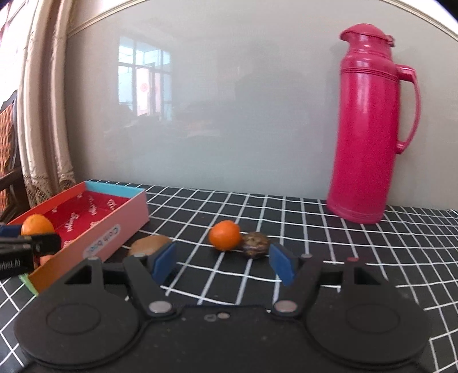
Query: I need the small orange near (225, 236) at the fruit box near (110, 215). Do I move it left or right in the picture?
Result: left
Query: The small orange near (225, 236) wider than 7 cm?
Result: no
